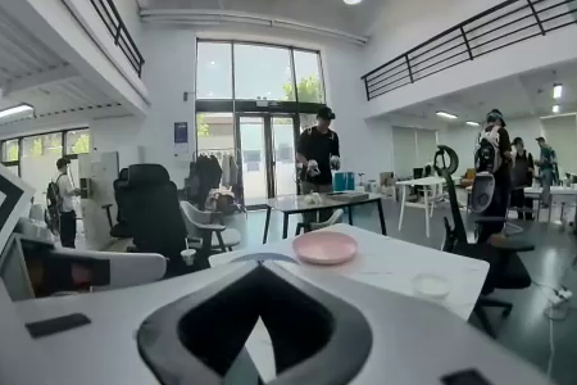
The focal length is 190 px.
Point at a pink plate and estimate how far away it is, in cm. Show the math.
Position in the image: (327, 248)
Edges: (292, 247), (357, 247)
Span in pixels = 357 − 292 = 65 px
Real span ≈ 23.8 cm
Distance = focal length × real span ÷ span in pixels = 190 × 23.8 ÷ 65 = 69.6 cm
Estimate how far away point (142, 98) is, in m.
3.42
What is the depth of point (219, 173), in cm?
391.1
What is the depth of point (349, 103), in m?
4.93
